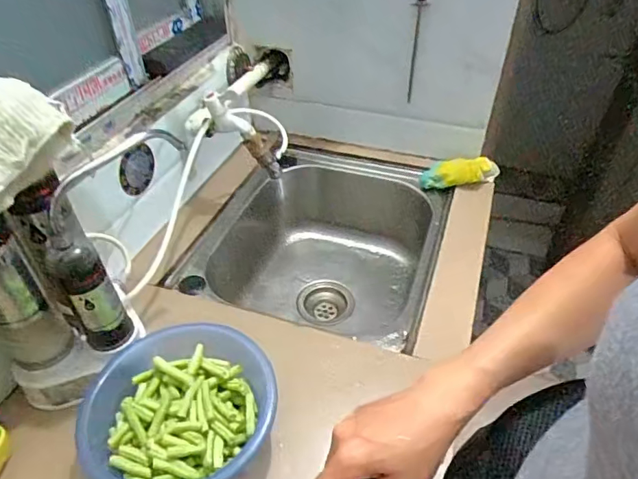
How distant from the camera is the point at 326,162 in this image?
96.2 centimetres

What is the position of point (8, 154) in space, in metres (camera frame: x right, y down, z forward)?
(-0.259, -0.071, 0.405)

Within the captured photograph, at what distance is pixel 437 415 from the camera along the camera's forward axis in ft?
1.177

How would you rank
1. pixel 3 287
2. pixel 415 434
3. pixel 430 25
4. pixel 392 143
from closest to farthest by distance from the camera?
pixel 415 434, pixel 3 287, pixel 430 25, pixel 392 143

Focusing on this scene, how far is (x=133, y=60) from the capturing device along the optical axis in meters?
0.712

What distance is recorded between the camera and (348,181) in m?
0.959

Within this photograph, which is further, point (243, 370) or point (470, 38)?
point (470, 38)

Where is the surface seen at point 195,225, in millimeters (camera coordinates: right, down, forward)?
(-210, -24, 822)

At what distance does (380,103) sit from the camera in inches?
35.80

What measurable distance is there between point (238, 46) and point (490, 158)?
50.2 cm

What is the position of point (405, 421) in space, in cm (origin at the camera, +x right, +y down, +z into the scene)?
(6.4, 13.6, 36.1)

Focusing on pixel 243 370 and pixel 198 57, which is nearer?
pixel 243 370

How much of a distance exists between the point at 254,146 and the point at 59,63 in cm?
29.8

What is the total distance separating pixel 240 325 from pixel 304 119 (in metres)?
0.488

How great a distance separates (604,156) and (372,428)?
0.514 meters

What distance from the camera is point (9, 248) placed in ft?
1.477

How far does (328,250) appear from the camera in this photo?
103.0 centimetres

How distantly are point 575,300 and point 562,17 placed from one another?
1.248ft

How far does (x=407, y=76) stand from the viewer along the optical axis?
0.848 meters

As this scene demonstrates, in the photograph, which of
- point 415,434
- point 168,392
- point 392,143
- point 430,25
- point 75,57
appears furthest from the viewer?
point 392,143

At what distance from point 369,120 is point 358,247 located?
0.255m

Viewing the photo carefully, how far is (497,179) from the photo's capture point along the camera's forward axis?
863 millimetres

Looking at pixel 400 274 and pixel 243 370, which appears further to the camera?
pixel 400 274
